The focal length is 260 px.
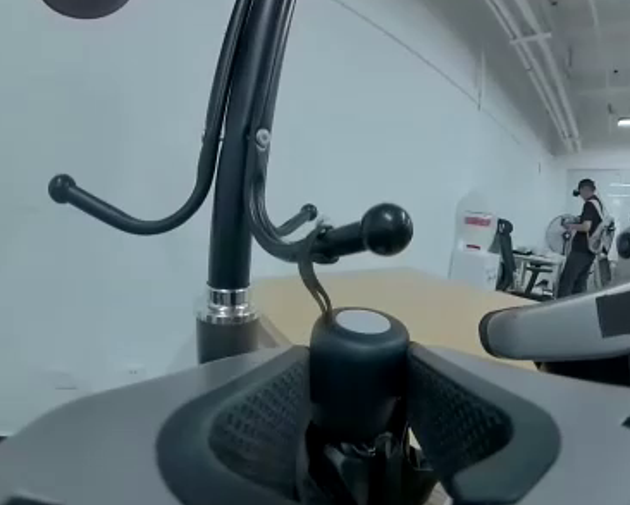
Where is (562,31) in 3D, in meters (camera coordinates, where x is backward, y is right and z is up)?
(-1.797, 3.263, 2.966)

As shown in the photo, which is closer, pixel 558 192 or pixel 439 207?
pixel 439 207

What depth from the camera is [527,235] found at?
10.460 ft

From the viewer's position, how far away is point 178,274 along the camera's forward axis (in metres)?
0.974

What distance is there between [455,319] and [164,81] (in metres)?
1.330

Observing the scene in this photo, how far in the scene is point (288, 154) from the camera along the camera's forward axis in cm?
112.2

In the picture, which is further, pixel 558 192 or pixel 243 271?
pixel 558 192

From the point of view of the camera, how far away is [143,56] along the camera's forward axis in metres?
0.720

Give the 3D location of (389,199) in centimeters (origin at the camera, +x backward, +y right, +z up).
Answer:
(-150.4, 45.0, 32.2)

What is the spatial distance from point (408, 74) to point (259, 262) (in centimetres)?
149.5

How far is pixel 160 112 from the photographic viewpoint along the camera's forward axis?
2.664ft

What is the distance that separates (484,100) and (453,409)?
2.914 m

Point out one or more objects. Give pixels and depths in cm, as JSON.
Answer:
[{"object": "dark coat stand", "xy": [234, 216], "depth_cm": 18.4}, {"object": "low ball-tipped hook", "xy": [384, 230], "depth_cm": 9.8}, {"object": "folded black umbrella", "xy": [360, 367], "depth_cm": 9.4}]

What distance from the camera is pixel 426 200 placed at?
169.9 centimetres

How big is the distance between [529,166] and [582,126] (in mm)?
2393

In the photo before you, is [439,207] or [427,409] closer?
[427,409]

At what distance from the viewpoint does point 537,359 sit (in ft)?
0.305

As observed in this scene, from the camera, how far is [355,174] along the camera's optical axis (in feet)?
4.390
